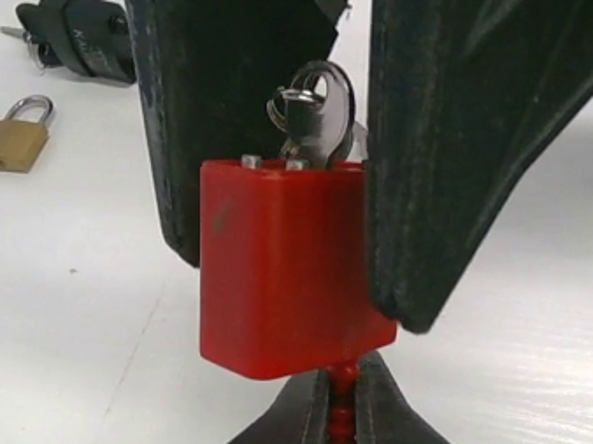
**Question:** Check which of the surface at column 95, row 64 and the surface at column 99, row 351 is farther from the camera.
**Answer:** The surface at column 95, row 64 is deeper.

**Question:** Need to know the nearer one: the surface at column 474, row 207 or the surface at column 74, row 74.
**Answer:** Closer: the surface at column 474, row 207

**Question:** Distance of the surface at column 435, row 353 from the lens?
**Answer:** The camera is 12.3 inches from the surface at column 435, row 353.

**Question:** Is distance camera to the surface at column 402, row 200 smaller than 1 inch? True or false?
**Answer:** false

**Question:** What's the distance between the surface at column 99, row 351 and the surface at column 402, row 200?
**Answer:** ~11.6 inches

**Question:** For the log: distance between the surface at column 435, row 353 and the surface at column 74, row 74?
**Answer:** They're about 12.4 inches apart.

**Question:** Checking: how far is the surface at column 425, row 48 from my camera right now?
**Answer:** It's 3.0 inches away.

